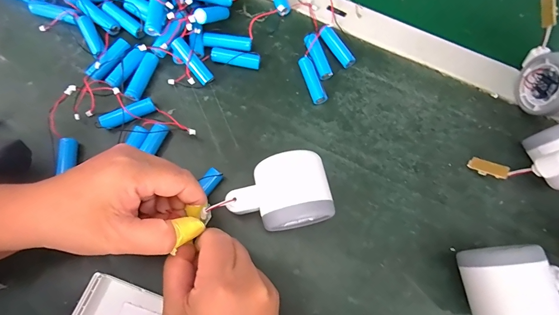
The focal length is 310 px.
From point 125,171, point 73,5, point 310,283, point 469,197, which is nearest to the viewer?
point 125,171

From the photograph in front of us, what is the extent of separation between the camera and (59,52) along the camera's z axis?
32.0cm

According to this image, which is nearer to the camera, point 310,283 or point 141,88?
point 310,283

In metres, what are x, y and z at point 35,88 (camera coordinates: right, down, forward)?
(-0.244, -0.069, 0.308)

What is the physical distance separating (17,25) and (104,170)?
0.837 ft

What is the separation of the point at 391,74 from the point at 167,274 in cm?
28.9

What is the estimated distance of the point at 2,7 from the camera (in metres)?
0.33

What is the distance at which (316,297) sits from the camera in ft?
0.86

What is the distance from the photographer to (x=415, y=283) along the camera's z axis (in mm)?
267

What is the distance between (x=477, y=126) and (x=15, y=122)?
46.2 centimetres

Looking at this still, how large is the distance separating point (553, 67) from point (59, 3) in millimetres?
503

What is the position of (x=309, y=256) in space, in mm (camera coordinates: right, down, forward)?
(27, 87, 272)

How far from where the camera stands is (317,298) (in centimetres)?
26.1

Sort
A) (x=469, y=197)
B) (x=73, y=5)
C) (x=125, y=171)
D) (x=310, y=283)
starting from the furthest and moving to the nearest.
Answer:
(x=73, y=5) → (x=469, y=197) → (x=310, y=283) → (x=125, y=171)

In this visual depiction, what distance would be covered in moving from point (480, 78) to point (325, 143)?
0.19m

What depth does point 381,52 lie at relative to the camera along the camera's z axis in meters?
0.34

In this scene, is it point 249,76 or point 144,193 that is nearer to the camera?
point 144,193

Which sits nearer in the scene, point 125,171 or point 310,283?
point 125,171

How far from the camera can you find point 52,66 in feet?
1.03

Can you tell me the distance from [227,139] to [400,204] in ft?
0.58

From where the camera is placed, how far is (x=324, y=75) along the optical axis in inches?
12.59

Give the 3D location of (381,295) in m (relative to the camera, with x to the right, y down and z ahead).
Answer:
(0.088, 0.118, 0.264)

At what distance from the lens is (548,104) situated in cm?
29.0
